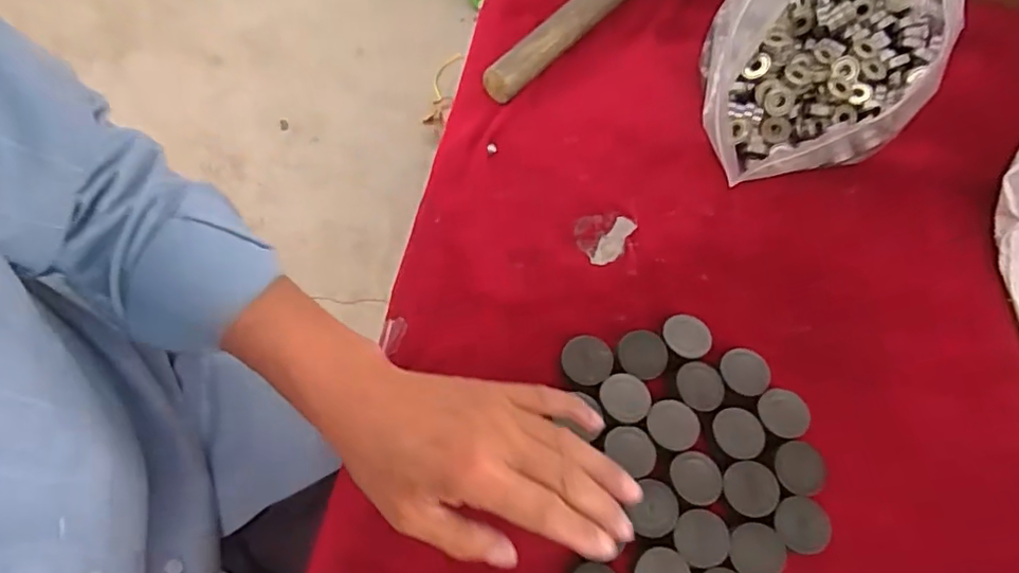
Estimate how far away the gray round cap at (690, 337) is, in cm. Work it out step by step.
Endpoints: (663, 337), (712, 337)
Actual size ≈ 3.3 cm
Apparent size = 712 - 663 = 49 px
Focal length ≈ 620 px
Depth = focal length · actual size / apparent size = 620 · 3.3 / 49 = 41.8 cm
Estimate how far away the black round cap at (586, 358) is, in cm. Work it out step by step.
Endpoints: (559, 361), (614, 361)
Actual size ≈ 3.6 cm
Apparent size = 614 - 559 = 55 px
Depth = focal length · actual size / apparent size = 620 · 3.6 / 55 = 40.6 cm
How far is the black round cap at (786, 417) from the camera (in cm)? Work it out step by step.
Endpoints: (757, 414), (810, 414)
Actual size ≈ 3.4 cm
Apparent size = 810 - 757 = 53 px
Depth = focal length · actual size / apparent size = 620 · 3.4 / 53 = 39.8 cm
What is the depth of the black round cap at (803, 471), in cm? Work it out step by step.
Endpoints: (800, 440), (800, 496)
Actual size ≈ 3.6 cm
Apparent size = 496 - 440 = 56 px
Depth = focal length · actual size / apparent size = 620 · 3.6 / 56 = 39.9 cm
